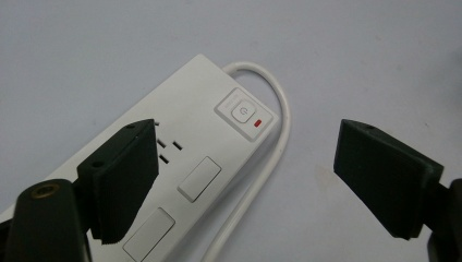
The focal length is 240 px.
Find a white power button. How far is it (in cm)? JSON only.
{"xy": [243, 111], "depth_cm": 17.4}
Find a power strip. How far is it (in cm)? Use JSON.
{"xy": [216, 122], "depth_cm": 17.0}
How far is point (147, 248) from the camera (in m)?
0.135
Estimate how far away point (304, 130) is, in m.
0.207
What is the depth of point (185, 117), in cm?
16.8
